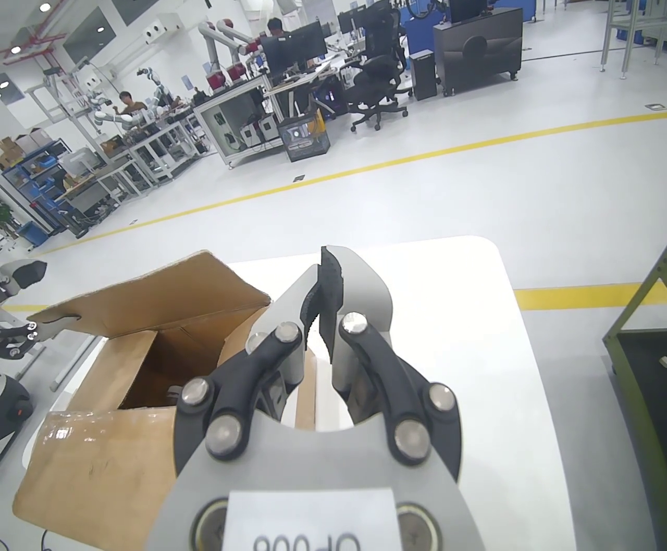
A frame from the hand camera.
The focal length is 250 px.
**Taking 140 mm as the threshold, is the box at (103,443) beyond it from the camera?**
yes

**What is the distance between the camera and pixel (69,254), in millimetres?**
3587

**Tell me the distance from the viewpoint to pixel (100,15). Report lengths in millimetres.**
4310

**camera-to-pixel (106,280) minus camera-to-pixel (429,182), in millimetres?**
664

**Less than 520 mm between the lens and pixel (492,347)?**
yes

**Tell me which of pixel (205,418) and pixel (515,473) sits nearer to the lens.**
pixel (205,418)

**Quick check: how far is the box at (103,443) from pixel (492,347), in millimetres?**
483

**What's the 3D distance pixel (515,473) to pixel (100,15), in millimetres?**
8098

